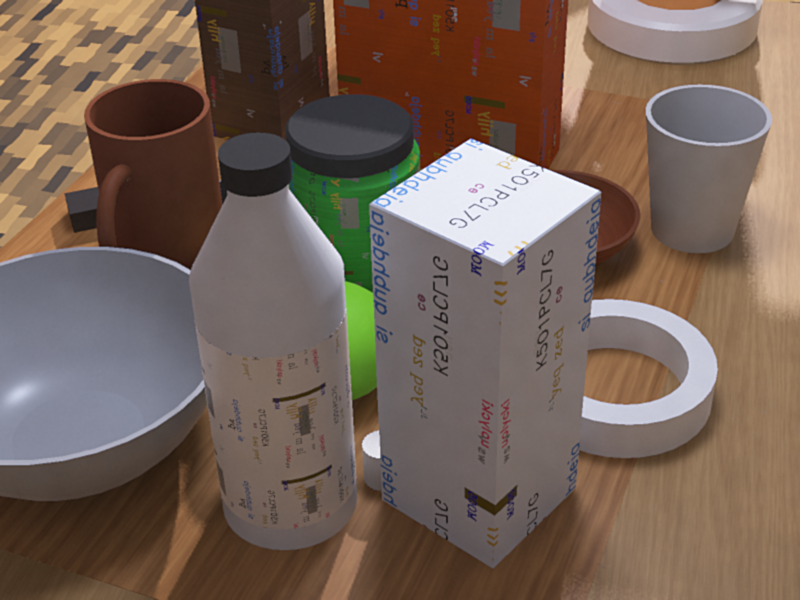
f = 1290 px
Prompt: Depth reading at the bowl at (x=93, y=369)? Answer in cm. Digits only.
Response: 73.4

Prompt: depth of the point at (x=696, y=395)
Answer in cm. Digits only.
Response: 68.2

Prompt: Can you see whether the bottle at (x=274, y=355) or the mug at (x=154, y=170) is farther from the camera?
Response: mug

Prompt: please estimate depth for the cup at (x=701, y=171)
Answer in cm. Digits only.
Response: 77.9

